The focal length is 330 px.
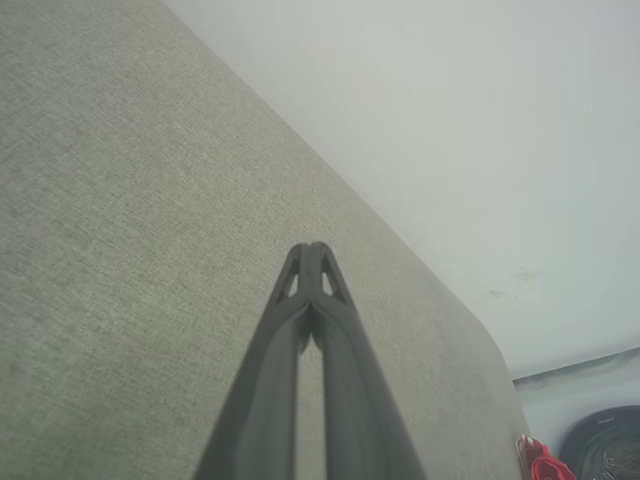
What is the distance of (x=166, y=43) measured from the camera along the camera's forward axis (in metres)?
0.320

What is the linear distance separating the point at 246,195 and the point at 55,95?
14.3 centimetres

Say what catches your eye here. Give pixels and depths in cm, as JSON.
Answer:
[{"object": "garment", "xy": [544, 464], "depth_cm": 45.0}]

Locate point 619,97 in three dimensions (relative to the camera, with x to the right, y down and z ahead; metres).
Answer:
(0.535, -0.254, 0.545)

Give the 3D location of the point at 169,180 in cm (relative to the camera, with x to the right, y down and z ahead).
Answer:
(-10.7, -4.3, 23.0)

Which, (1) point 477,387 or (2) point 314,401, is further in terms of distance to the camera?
(1) point 477,387

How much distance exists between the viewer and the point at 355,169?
0.687m

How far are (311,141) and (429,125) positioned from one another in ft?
0.751

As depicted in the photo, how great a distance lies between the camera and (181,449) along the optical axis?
16.6cm

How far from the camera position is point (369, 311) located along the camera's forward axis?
0.336m

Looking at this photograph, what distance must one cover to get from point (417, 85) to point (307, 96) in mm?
199

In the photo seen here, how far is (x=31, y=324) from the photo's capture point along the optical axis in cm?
14.1

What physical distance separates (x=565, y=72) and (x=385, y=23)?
1.052 ft

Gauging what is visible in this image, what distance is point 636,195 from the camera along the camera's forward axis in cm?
66.3

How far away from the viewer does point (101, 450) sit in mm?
144

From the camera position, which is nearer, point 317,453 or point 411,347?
point 317,453

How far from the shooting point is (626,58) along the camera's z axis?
0.504 metres

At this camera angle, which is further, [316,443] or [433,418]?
[433,418]
